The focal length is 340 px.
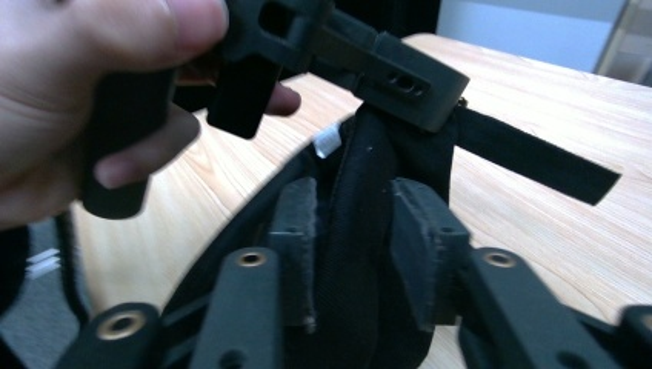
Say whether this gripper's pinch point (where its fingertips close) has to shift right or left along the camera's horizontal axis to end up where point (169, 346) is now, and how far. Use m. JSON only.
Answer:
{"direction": "left", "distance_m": 0.036}

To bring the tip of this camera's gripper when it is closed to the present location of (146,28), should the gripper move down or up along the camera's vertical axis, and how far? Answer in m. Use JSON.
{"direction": "up", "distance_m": 0.046}

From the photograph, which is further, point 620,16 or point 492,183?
point 620,16

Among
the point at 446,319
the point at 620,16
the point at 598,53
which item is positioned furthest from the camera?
the point at 598,53

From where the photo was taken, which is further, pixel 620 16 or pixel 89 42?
pixel 620 16

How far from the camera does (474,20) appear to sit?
1.368 metres

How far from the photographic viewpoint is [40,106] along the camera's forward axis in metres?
0.099

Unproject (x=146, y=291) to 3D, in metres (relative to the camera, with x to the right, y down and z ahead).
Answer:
(-0.126, 0.076, 0.234)

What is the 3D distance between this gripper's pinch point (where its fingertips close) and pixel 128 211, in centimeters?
9.8

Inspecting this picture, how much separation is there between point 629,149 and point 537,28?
115.1cm

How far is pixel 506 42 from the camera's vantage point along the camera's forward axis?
1303 millimetres

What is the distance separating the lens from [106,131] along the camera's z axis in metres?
0.121

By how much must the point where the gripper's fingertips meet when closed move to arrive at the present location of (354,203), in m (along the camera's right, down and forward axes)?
(0.001, 0.000, 0.004)

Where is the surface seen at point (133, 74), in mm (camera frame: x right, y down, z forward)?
(-65, -37, 113)

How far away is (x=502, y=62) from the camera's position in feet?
1.589

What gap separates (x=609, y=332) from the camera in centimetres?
5.7

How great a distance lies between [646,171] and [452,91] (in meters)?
0.296

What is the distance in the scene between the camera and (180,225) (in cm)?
28.3

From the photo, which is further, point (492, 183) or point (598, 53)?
point (598, 53)

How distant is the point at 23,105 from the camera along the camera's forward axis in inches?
3.81

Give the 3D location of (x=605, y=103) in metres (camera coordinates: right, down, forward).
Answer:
(0.316, -0.091, 0.374)

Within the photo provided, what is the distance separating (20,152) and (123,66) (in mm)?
45

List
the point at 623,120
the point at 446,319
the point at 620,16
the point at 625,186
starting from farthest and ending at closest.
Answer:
the point at 620,16
the point at 623,120
the point at 625,186
the point at 446,319

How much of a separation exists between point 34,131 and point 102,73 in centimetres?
2.8

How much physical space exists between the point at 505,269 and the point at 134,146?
128 mm

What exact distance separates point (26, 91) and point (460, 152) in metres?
0.319

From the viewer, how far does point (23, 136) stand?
10.1cm
